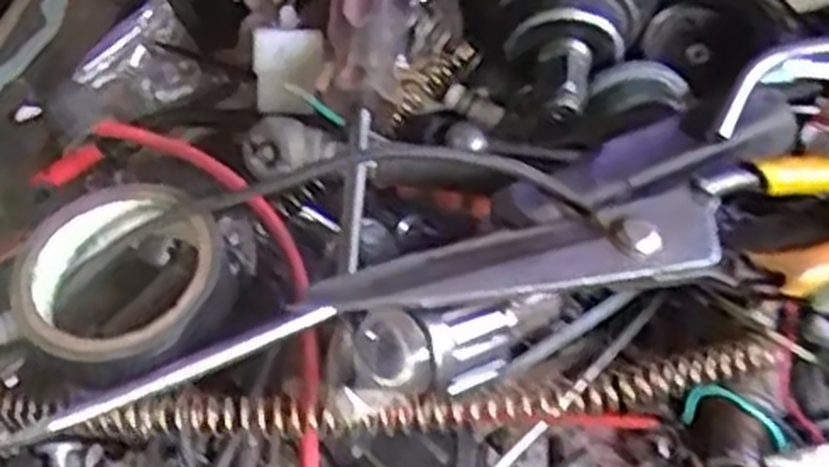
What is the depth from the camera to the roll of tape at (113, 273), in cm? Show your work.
Edges: (9, 286), (237, 286)
Actual size across the view ≈ 6.1 cm
Size in the image = 237 − 9 = 228 px
Focal length ≈ 990 px
Depth = focal length × actual size ÷ size in the image = 990 × 6.1 ÷ 228 = 26.5 cm
